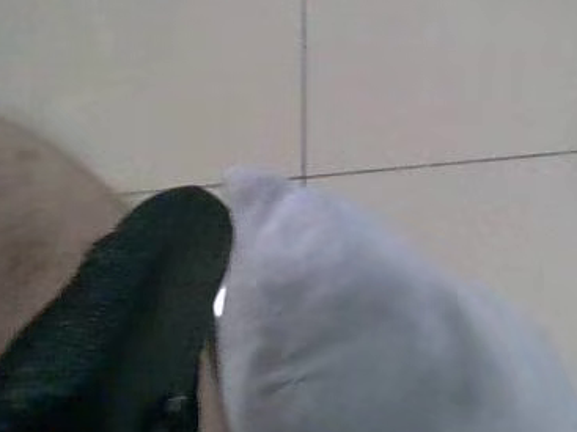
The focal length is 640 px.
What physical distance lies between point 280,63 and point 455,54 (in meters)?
0.219

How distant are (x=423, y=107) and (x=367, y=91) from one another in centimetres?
7.3

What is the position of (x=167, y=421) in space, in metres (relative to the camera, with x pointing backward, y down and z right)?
(-0.074, 0.023, -0.013)

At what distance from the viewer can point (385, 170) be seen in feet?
2.339

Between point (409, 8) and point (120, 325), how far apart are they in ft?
2.639

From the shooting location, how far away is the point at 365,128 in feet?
2.441

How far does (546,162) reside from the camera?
0.671 metres

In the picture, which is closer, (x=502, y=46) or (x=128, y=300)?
(x=128, y=300)

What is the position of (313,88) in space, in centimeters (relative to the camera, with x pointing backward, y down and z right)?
(-78.2, -15.7, 3.2)

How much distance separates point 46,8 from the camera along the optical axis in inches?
36.72

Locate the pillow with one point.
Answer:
(389, 382)

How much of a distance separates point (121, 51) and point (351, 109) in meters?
0.327

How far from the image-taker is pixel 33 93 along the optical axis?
865 millimetres

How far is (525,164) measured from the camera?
0.676 m

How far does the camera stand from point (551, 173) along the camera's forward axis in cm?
66.4

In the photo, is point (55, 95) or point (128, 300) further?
point (55, 95)

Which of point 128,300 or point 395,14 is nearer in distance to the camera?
point 128,300

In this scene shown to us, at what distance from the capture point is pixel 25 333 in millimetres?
69
